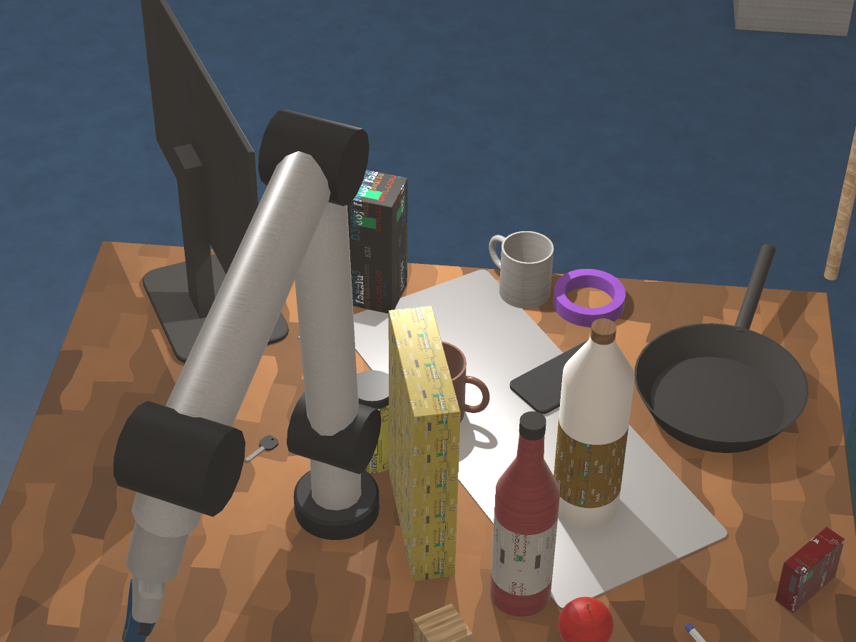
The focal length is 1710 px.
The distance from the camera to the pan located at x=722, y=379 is 2.42 m.
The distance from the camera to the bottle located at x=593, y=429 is 2.09 m.
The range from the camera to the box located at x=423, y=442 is 1.98 m.
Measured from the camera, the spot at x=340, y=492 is 2.17 m away.
